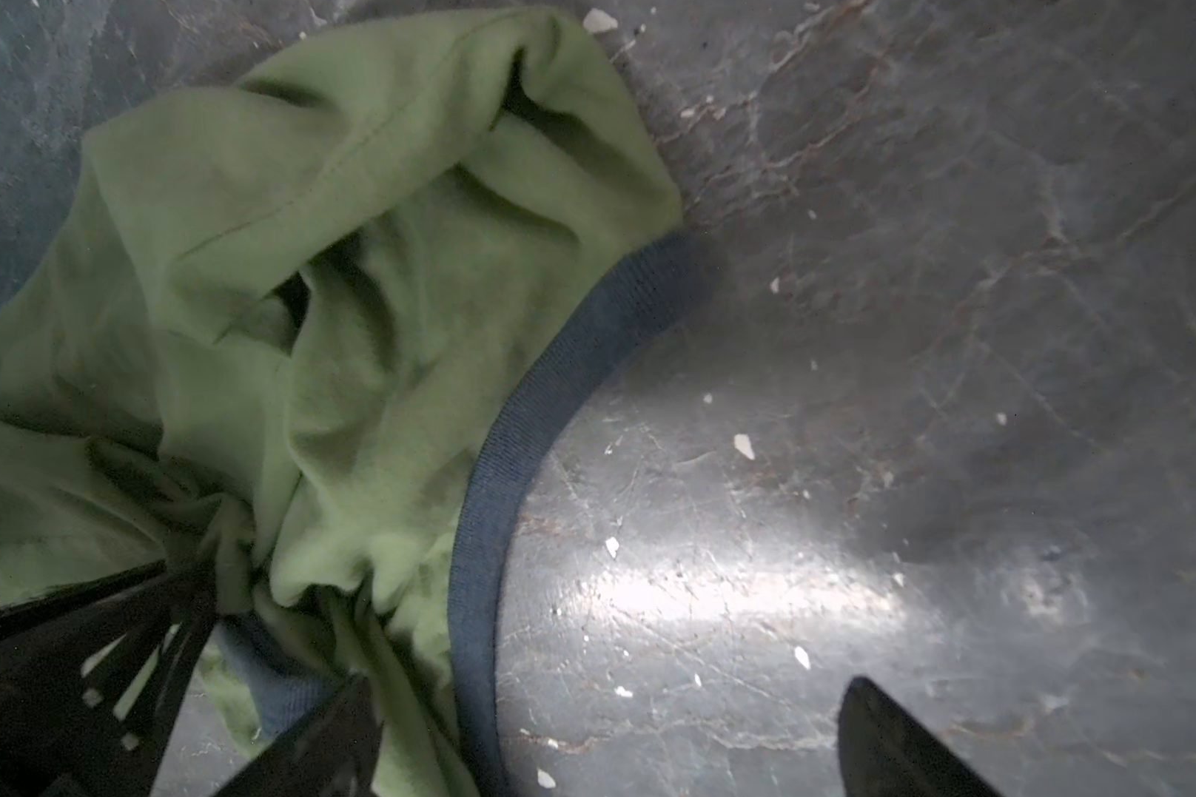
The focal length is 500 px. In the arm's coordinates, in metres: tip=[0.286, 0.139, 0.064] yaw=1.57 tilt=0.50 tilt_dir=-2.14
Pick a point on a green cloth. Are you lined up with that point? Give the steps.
Green cloth: at (426, 175)
Going straight down, the gripper lands at: (686, 564)
Gap right in the image: about -0.060 m
Gap up in the image: about 0.097 m
Image right, in the arm's axes = (cos(yaw), sin(yaw)) = (cos(1.57), sin(1.57)) = (0.001, 1.000)
Image up, in the arm's axes = (-sin(yaw), cos(yaw)) = (-1.000, 0.001)
Move = gap right * image right + gap up * image up = -0.060 * (0.001, 1.000) + 0.097 * (-1.000, 0.001) = (-0.097, -0.060) m
Target = tip + move = (0.286, 0.139) + (-0.097, -0.060) = (0.189, 0.079) m
Distance to move = sqrt((-0.097)^2 + (-0.060)^2) = 0.114 m
Lined up (within 0.02 m)? 0.114 >= 0.02, so no
